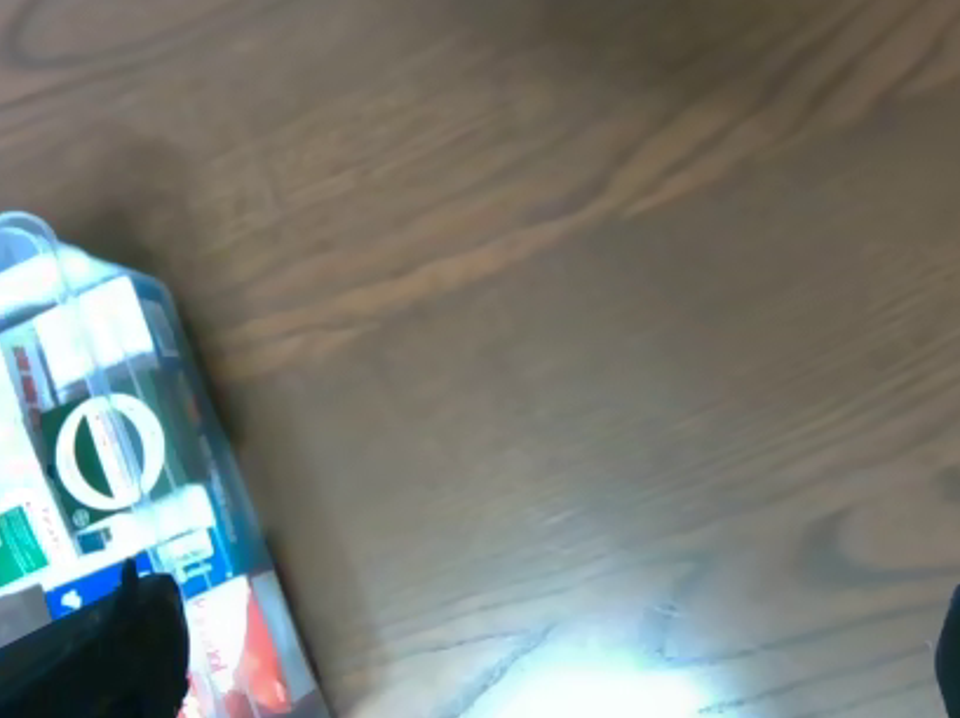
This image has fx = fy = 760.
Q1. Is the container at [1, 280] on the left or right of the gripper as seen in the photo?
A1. left

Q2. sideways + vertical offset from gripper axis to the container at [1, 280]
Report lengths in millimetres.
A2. left 279 mm, down 47 mm

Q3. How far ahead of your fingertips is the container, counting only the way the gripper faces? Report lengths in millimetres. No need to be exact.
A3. 283 mm

